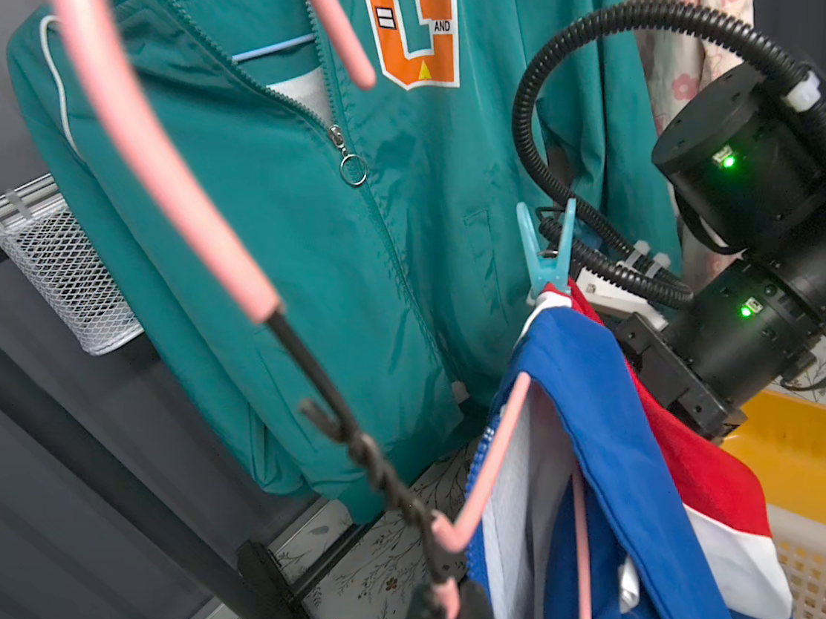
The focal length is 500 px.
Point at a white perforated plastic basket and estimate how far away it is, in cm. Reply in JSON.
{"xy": [41, 240], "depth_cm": 36.2}
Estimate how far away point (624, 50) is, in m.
0.352
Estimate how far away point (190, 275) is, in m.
0.363
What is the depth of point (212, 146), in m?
0.342
